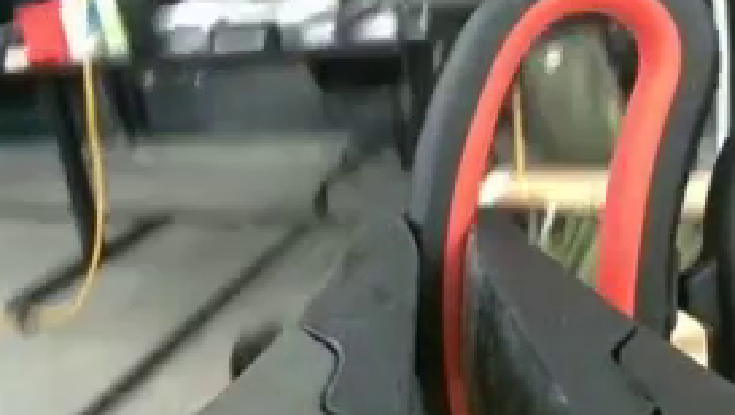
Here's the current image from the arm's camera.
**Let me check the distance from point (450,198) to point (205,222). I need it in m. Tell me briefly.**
Taking depth into account, point (450,198) and point (205,222) are 3.11 metres apart.

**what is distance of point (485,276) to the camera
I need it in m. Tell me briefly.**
The range from the camera to point (485,276) is 0.09 metres.

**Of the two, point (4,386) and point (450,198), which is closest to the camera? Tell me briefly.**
Looking at point (4,386) and point (450,198), what sits nearer the lens is point (450,198).

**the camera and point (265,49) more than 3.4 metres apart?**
no

